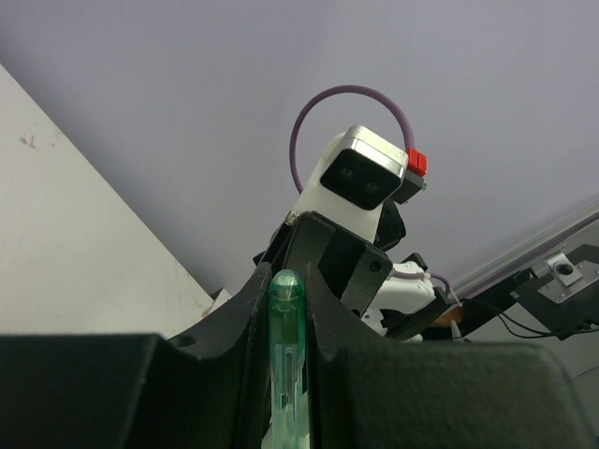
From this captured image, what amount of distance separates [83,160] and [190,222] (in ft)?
0.768

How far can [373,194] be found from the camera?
0.231 m

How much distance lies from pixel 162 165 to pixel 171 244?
0.176 m

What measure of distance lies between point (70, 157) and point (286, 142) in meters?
0.406

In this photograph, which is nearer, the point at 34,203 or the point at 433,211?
the point at 34,203

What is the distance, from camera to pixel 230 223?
78.6cm

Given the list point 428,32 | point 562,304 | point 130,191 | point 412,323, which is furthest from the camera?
point 130,191

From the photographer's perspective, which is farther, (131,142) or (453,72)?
(131,142)

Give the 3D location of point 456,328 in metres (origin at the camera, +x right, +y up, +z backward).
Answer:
(0.424, -0.285, -1.019)

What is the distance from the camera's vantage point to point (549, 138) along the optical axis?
0.679 meters

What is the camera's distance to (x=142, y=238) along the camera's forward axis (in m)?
0.715

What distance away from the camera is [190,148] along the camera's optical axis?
743 mm

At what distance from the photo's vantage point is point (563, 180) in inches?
27.57

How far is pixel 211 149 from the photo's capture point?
0.740m

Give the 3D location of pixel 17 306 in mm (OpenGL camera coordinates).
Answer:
(-349, -96, -437)

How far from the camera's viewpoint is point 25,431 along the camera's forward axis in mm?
31

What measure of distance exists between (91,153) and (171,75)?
24.4 cm
